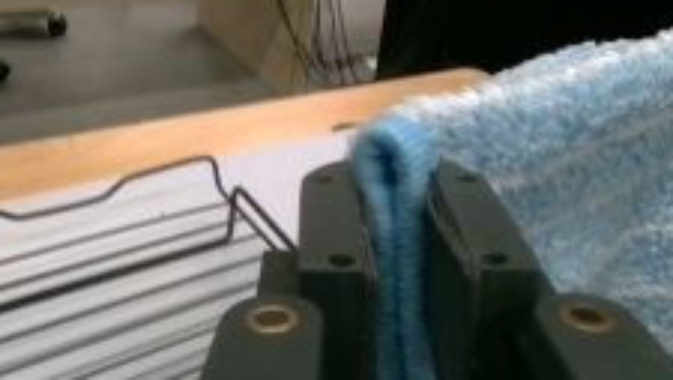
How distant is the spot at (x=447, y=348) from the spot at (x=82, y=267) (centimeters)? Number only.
33.5
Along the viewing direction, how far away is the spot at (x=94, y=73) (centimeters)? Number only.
181.5
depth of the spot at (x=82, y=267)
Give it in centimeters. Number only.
37.5
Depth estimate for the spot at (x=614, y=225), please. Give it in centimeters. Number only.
12.7
